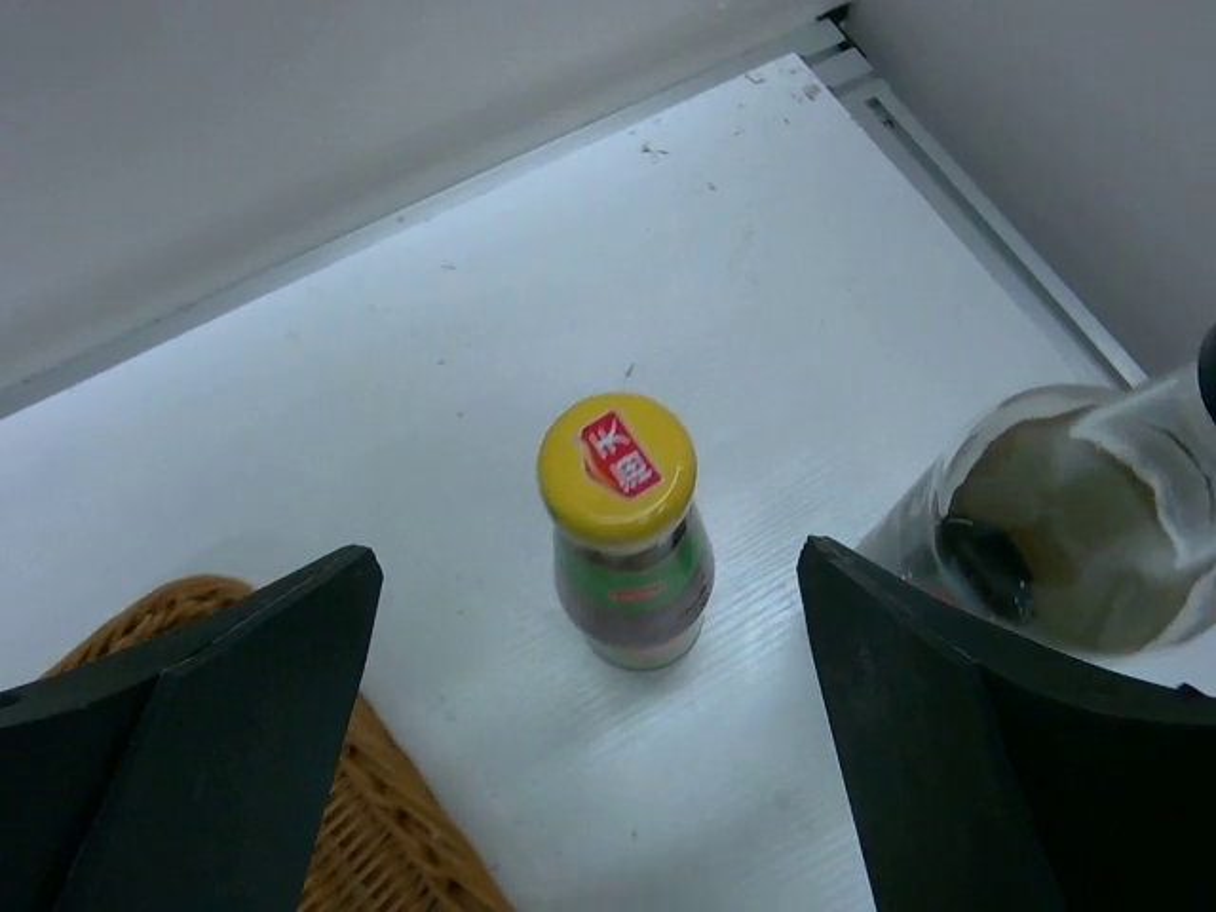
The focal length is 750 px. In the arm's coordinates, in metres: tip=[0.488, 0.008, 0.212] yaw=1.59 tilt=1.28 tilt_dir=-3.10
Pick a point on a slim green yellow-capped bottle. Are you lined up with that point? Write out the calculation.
Slim green yellow-capped bottle: at (622, 523)
Spot straight below the gripper: (607, 605)
Error right in the image: about 0.007 m
Error up in the image: about 0.006 m
Image right, in the arm's axes = (cos(yaw), sin(yaw)) = (cos(1.59), sin(1.59)) = (-0.019, 1.000)
Image up, in the arm's axes = (-sin(yaw), cos(yaw)) = (-1.000, -0.019)
Move = error right * image right + error up * image up = 0.007 * (-0.019, 1.000) + 0.006 * (-1.000, -0.019) = (-0.006, 0.007) m
Goal = tip + move = (0.488, 0.008) + (-0.006, 0.007) = (0.482, 0.015) m
Distance to move = sqrt((-0.006)^2 + 0.007^2) = 0.009 m
Lined up (within 0.02 m)? 0.009 < 0.02, so yes
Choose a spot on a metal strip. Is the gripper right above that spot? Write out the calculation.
Metal strip: at (952, 170)
Spot straight below the gripper: (607, 605)
Error right in the image: about 0.185 m
Error up in the image: about 0.275 m
Image right, in the arm's axes = (cos(yaw), sin(yaw)) = (cos(1.59), sin(1.59)) = (-0.019, 1.000)
Image up, in the arm's axes = (-sin(yaw), cos(yaw)) = (-1.000, -0.019)
Move = error right * image right + error up * image up = 0.185 * (-0.019, 1.000) + 0.275 * (-1.000, -0.019) = (-0.279, 0.180) m
Goal = tip + move = (0.488, 0.008) + (-0.279, 0.180) = (0.209, 0.188) m
Distance to move = sqrt((-0.279)^2 + 0.180^2) = 0.332 m
Lined up (within 0.02 m)? 0.332 >= 0.02, so no
